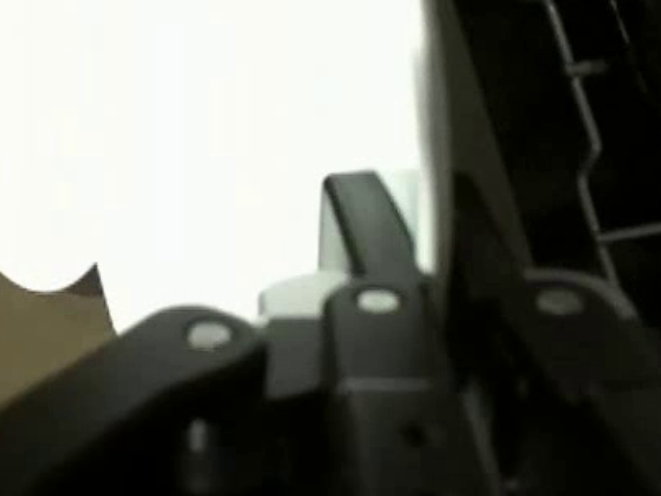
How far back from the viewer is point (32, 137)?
0.384 metres

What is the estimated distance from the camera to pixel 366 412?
0.105m

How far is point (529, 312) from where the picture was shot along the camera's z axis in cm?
13.5

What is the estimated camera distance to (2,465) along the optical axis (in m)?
0.101

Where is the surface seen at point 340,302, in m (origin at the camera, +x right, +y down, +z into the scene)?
(0.001, 0.006, 0.131)

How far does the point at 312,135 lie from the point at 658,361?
92mm

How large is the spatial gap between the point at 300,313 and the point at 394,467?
0.039 metres

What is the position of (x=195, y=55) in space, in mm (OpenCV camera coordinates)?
(-27, -38, 234)

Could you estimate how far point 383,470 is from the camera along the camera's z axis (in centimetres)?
9.7

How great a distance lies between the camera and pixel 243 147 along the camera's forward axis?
0.745 ft

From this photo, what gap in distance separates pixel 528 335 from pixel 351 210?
36 mm

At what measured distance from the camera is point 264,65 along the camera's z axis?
213 millimetres

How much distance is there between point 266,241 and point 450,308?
0.078 meters

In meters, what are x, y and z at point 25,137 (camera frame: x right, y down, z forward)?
(-0.100, -0.036, 0.386)

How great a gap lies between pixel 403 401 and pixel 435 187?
0.145 ft

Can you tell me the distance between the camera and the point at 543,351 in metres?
0.128

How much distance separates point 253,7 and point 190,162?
0.153 feet

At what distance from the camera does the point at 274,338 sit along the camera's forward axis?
13.0 cm
